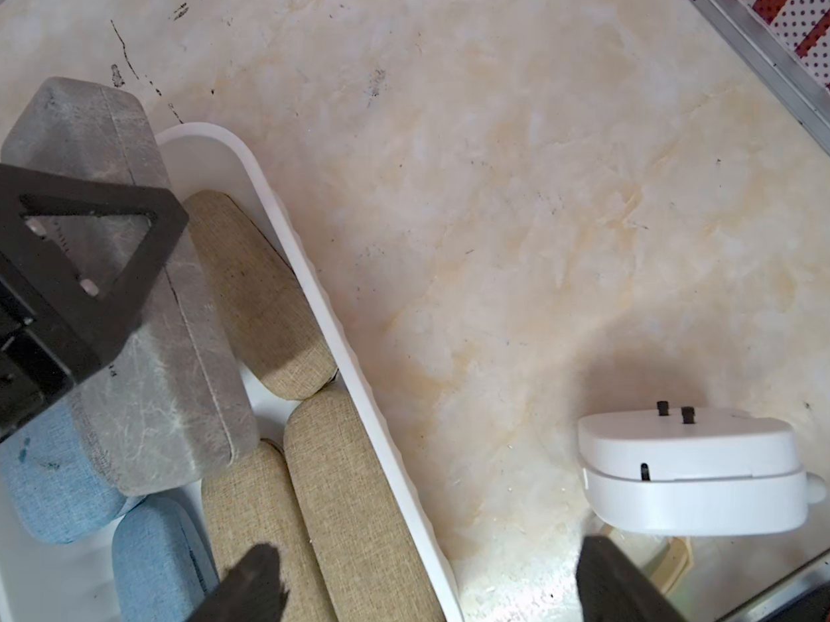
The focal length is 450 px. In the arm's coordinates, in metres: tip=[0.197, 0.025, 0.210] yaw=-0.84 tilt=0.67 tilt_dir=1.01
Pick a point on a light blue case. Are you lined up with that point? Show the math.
Light blue case: pixel (163, 565)
Spot straight below the gripper: (491, 467)
Offset right in the image ≈ -0.210 m
Offset up in the image ≈ -0.059 m
Image right, in the arm's axes = (cos(yaw), sin(yaw)) = (cos(-0.84), sin(-0.84)) = (0.667, -0.745)
Image up, in the arm's axes = (-sin(yaw), cos(yaw)) = (0.745, 0.667)
Move = offset right × image right + offset up × image up = -0.210 × (0.667, -0.745) + (-0.059) × (0.745, 0.667) = (-0.184, 0.117) m
Target = tip + move = (0.197, 0.025) + (-0.184, 0.117) = (0.013, 0.142) m
Distance to move = √((-0.184)² + 0.117²) = 0.218 m
Lined up (within 0.02 m)? 0.218 ≥ 0.02, so no
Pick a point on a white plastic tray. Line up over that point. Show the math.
White plastic tray: pixel (52, 582)
Spot straight below the gripper: (491, 467)
Offset right in the image ≈ -0.281 m
Offset up in the image ≈ -0.069 m
Image right, in the arm's axes = (cos(yaw), sin(yaw)) = (cos(-0.84), sin(-0.84)) = (0.667, -0.745)
Image up, in the arm's axes = (-sin(yaw), cos(yaw)) = (0.745, 0.667)
Move = offset right × image right + offset up × image up = -0.281 × (0.667, -0.745) + (-0.069) × (0.745, 0.667) = (-0.239, 0.163) m
Target = tip + move = (0.197, 0.025) + (-0.239, 0.163) = (-0.042, 0.188) m
Distance to move = √((-0.239)² + 0.163²) = 0.289 m
Lined up before the move (within 0.02 m)? 0.289 ≥ 0.02, so no
